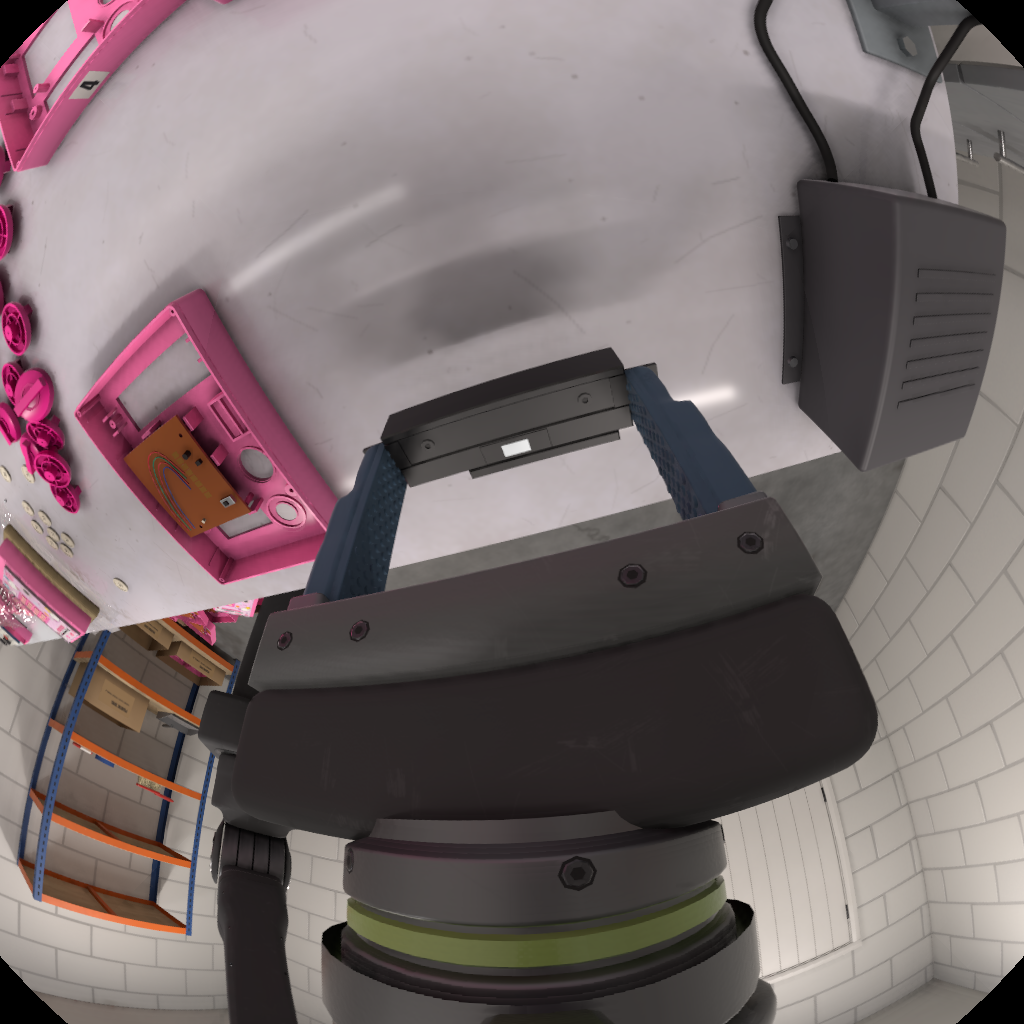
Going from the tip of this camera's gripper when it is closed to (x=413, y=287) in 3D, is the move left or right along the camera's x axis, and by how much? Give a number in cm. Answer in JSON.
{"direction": "left", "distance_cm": 4.3}

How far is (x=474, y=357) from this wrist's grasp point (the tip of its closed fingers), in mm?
60

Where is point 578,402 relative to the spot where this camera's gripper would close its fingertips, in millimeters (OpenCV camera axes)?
(25, -6, -12)

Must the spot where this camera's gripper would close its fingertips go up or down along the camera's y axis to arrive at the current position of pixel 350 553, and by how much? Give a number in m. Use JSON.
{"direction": "down", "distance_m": 0.044}

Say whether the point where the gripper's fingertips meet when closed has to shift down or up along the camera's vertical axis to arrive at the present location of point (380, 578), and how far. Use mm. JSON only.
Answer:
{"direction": "down", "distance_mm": 53}

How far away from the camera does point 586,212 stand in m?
0.142

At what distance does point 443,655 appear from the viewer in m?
0.063

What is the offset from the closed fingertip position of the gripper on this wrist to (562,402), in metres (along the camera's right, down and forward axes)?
(0.019, -0.006, -0.011)

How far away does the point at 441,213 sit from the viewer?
0.140 metres

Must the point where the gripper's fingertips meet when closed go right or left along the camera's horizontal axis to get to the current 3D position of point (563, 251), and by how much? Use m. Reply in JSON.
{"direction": "right", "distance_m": 0.024}

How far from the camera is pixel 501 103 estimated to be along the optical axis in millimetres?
106

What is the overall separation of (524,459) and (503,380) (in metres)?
0.031

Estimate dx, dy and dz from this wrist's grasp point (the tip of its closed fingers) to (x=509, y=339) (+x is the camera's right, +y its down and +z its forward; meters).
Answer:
(0.000, -0.050, 0.033)

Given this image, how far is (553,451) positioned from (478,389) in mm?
37

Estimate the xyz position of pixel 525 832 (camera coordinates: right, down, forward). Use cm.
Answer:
(0.2, 3.6, 3.6)

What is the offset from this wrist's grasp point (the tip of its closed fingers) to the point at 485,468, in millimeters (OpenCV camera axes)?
(-9, 16, 7)

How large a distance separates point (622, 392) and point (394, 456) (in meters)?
0.088

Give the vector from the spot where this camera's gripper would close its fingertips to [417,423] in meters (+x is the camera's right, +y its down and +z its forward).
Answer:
(-0.033, 0.000, -0.007)

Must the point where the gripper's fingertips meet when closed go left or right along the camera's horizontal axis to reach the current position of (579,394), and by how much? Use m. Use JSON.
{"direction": "right", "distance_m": 0.025}

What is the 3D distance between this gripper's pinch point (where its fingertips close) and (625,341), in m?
0.085
